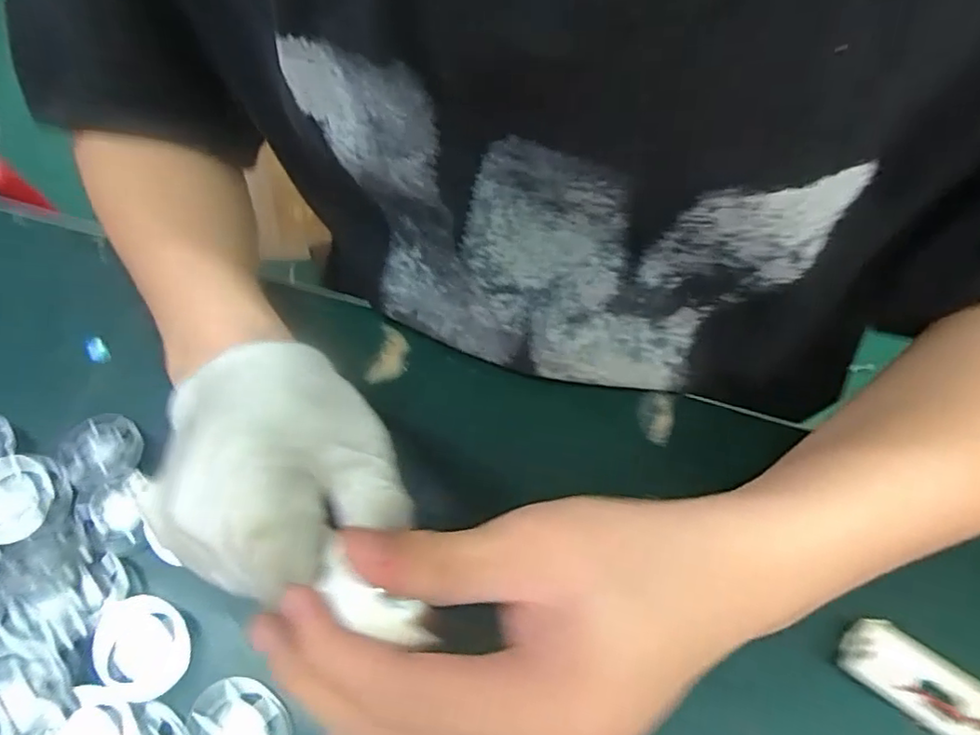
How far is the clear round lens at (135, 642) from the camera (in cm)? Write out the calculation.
Opposite edges: (142, 594), (142, 703)
True size ≈ 4.8 cm
Apparent size = 703 − 594 = 109 px
Focal length ≈ 610 px
Depth = focal length × true size ÷ apparent size = 610 × 4.8 ÷ 109 = 26.9 cm
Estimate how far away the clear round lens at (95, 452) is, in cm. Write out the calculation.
Opposite edges: (65, 472), (139, 430)
True size ≈ 4.4 cm
Apparent size = √((139 − 65)² + (472 − 430)²) = 85 px
Depth = focal length × true size ÷ apparent size = 610 × 4.4 ÷ 85 = 31.6 cm
